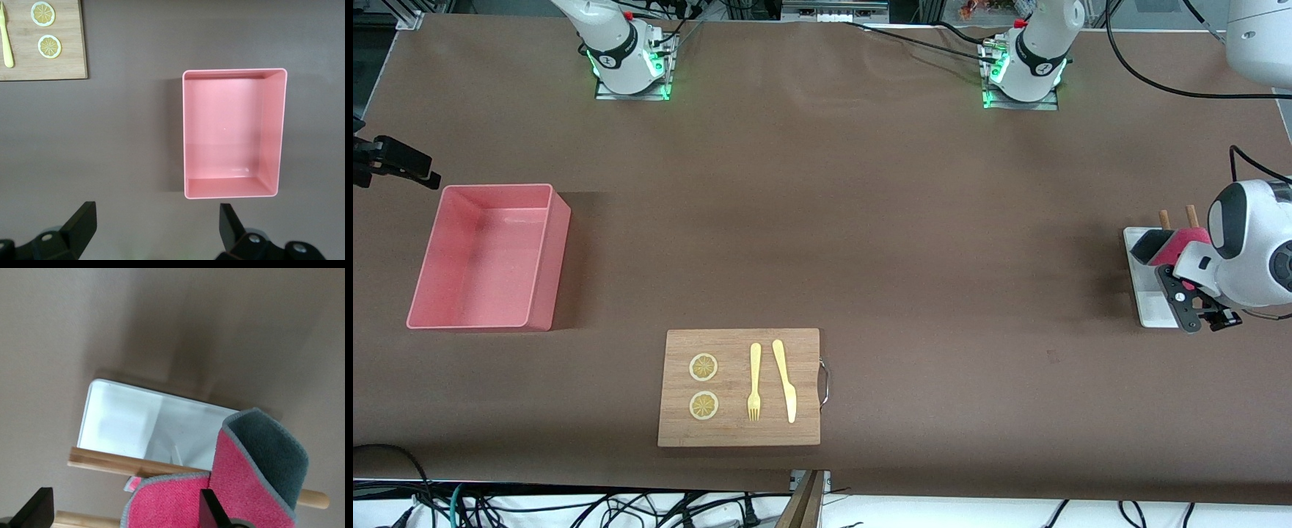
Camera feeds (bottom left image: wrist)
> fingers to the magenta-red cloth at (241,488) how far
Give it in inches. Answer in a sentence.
Measured at the fingertips, my distance to the magenta-red cloth at (241,488) is 3.4 in.
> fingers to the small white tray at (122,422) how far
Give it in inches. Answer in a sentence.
Measured at the fingertips, my distance to the small white tray at (122,422) is 5.4 in.
